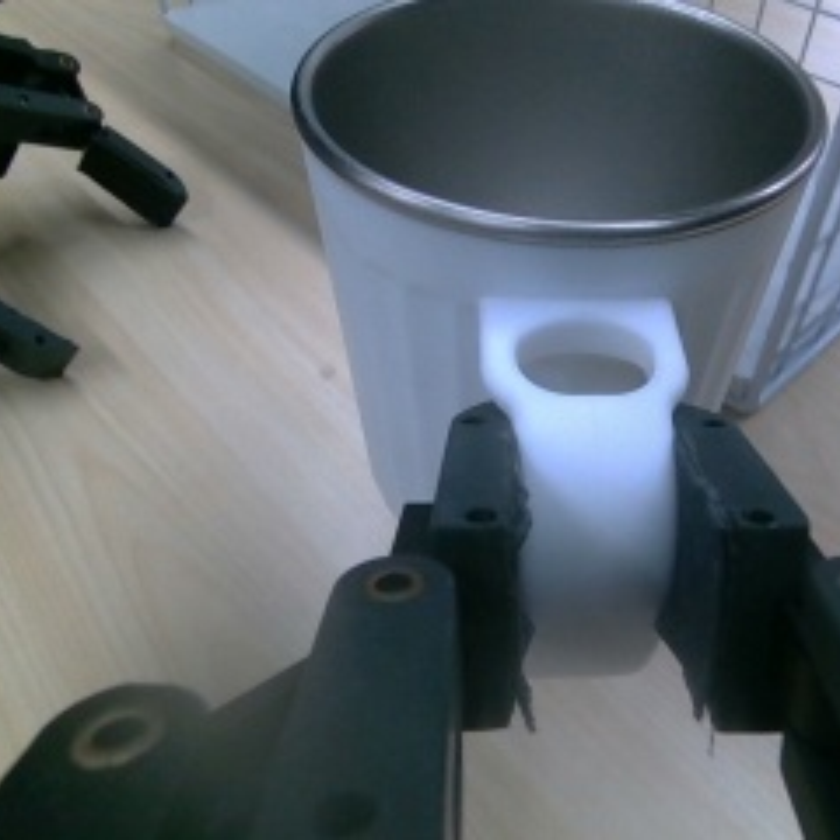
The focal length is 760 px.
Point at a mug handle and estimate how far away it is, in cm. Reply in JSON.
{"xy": [607, 502], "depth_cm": 8.8}
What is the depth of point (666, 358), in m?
0.101
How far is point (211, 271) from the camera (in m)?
0.309
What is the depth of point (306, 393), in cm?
26.6
